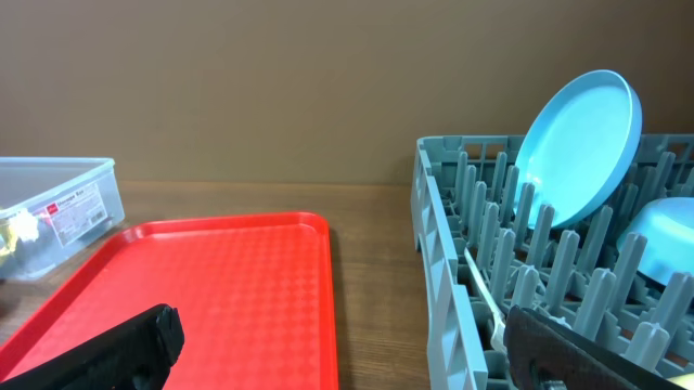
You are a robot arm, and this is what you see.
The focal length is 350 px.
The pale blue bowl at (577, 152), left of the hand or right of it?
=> right
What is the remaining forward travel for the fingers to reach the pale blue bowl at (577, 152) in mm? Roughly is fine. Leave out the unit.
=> 315
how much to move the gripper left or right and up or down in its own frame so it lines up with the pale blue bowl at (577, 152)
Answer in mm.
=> 267 to the right, 51 down
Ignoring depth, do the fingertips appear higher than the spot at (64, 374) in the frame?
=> yes
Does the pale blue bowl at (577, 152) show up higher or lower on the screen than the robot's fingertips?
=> higher
